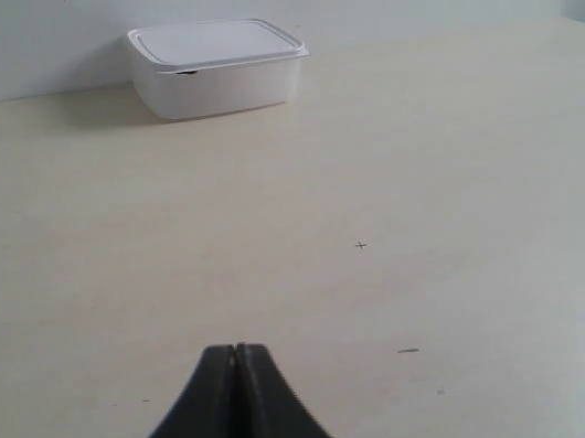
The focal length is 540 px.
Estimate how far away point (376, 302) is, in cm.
37.8
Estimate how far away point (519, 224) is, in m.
0.459
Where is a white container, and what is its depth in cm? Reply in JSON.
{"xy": [215, 65], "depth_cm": 56.8}
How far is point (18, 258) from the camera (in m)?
0.403
